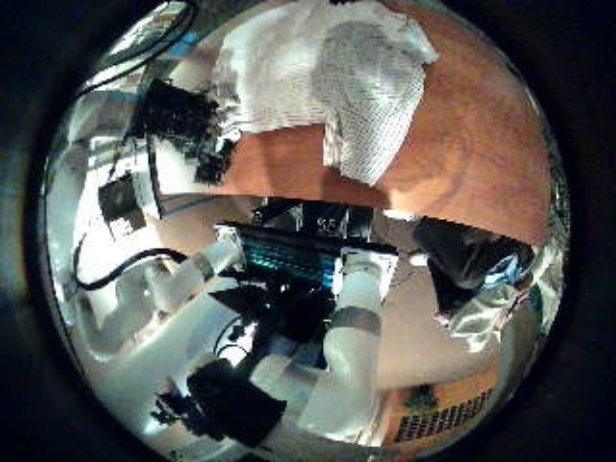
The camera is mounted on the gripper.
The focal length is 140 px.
Now find how far point (387, 260) is from point (301, 193).
[A] 503 millimetres
[B] 237 millimetres
[C] 112 millimetres
[D] 53 millimetres
Answer: B
Would you say point (291, 272) or point (345, 108) is farther from the camera?
[A] point (345, 108)
[B] point (291, 272)
Answer: B
closest to cam between point (307, 282) and point (255, 185)?
[A] point (255, 185)
[B] point (307, 282)
Answer: A
which of point (387, 260) and point (397, 237) does the camera see from farther away
[A] point (387, 260)
[B] point (397, 237)
Answer: B
What's the z-distance of point (301, 193) from the camera?
[A] 49 millimetres
[B] 151 millimetres
[C] 266 millimetres
[D] 86 millimetres
Answer: C
